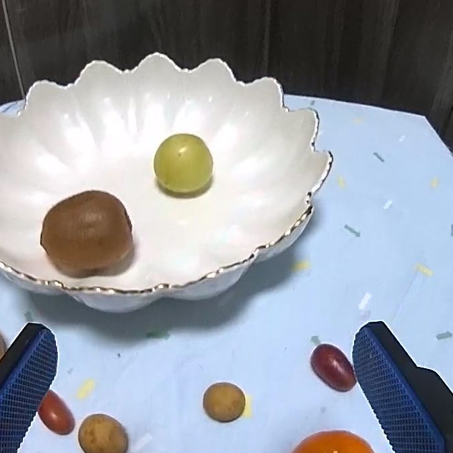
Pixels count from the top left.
**Question:** What gripper opening do I need for the brown kiwi?
**Answer:** ~2.4 in

**Question:** Tell me how far it is between the pale blue cloth seen at [401, 244] and the brown kiwi seen at [87, 237].
**Answer:** ~9.3 in

**Question:** Does the green grape surpass 1.3 in in width?
**Answer:** yes

**Question:** How far does the green grape lie from the point of view of this shot?
**Answer:** ~12.6 in

**Question:** Which lies at a shorter distance from the camera: the pale blue cloth or the brown kiwi?
**Answer:** the brown kiwi

